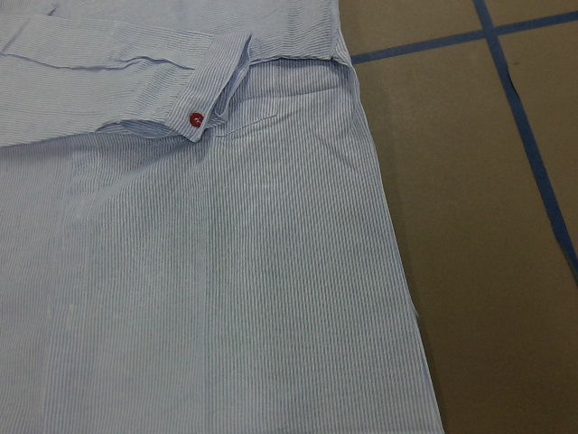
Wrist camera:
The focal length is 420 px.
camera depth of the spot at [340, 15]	406 mm
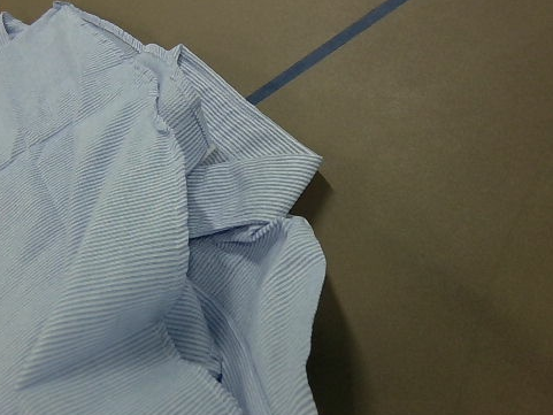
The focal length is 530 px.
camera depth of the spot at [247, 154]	318 mm
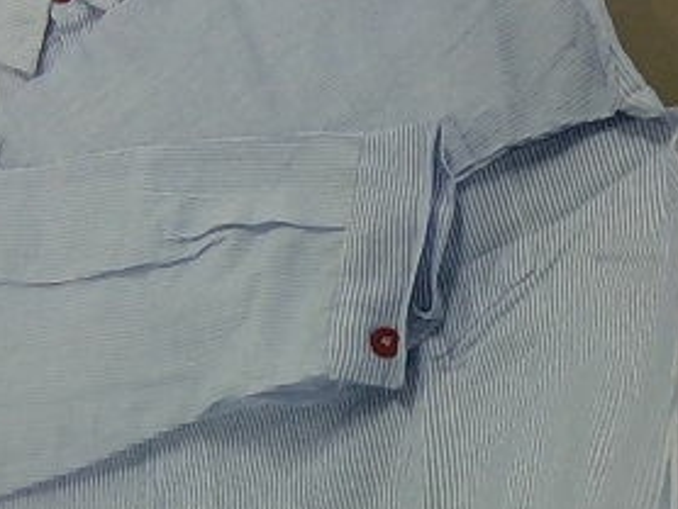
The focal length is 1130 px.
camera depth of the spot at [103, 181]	580 mm
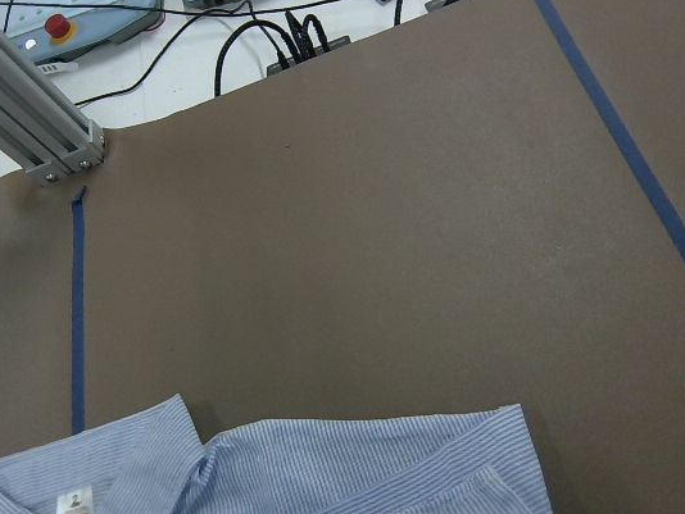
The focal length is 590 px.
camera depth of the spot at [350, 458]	338 mm
